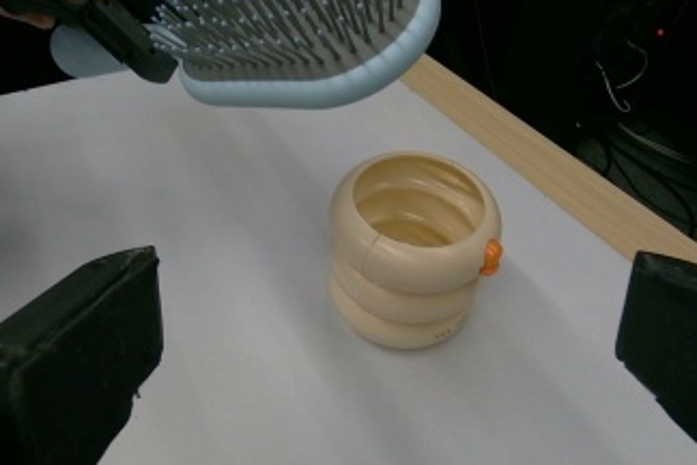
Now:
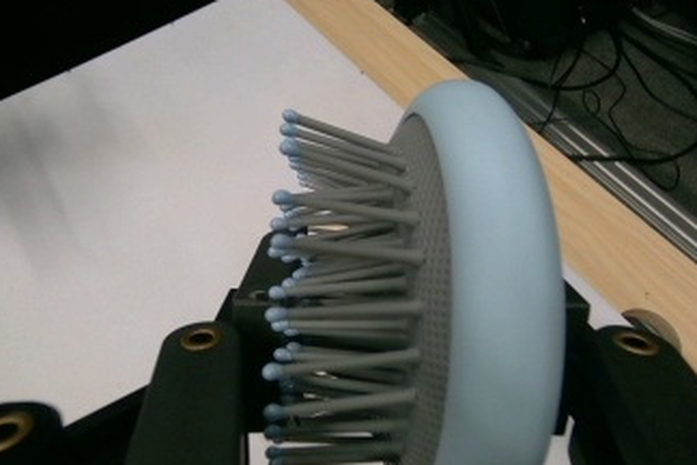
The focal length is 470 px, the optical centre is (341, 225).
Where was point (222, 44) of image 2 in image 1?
hidden
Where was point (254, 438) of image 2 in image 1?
[311, 370]
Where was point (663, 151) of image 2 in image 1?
hidden
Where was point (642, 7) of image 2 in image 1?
[627, 124]
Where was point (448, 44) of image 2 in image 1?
hidden
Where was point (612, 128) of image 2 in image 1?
hidden
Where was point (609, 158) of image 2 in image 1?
hidden
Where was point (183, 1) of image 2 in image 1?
hidden
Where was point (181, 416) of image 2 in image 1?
on the gripper
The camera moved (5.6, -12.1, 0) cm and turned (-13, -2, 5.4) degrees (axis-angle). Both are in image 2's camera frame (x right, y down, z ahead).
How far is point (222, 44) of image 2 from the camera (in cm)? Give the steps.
Same point in image 1: hidden, so can't triangulate
Estimated depth ~ 51.9 cm
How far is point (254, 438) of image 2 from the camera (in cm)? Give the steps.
Same point in image 1: (311, 370)
Lens distortion: small
Without the rotation = (311, 370) rotated by (13, 2, -5.4) degrees = (337, 260)
Parallax in y = 260 - 438 = -178 px
Pixels from centre = 260 - 225 = 35 px
Depth = (focal length * move down - pixels from centre * move ahead) / parallax = (470 * (-12.1) - 35 * 0) / (-178) = (-5687 - 0) / (-178) = -5687 / (-178) = 31.9 cm
